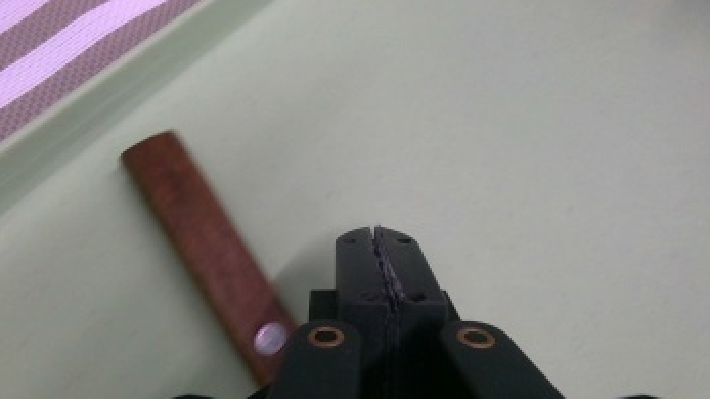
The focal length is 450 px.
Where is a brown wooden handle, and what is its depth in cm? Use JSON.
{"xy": [207, 238], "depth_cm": 11.3}
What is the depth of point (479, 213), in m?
0.132
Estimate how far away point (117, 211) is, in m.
0.114
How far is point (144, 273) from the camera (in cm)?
10.9
